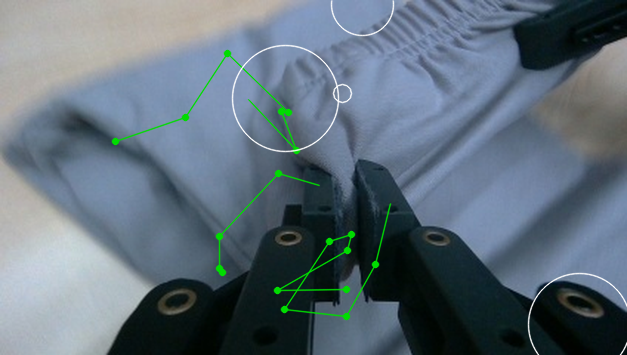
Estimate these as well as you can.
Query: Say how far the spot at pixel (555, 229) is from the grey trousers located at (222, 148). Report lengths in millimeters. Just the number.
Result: 192
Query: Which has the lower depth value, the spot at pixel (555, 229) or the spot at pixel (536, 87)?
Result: spot at pixel (536, 87)
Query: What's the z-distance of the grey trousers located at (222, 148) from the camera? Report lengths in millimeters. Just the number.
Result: 167
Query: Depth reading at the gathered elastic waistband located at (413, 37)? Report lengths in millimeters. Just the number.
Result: 161
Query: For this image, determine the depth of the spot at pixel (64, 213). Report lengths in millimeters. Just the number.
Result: 143
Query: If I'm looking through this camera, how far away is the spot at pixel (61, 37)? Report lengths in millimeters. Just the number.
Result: 200
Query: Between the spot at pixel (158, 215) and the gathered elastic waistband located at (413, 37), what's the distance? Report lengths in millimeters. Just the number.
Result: 150
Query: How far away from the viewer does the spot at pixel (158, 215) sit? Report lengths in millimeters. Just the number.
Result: 146
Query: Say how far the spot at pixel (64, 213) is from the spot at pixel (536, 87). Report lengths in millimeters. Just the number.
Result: 223
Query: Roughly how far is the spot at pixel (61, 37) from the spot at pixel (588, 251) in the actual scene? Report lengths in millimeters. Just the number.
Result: 340
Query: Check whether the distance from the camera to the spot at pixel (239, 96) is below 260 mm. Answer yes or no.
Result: Yes.
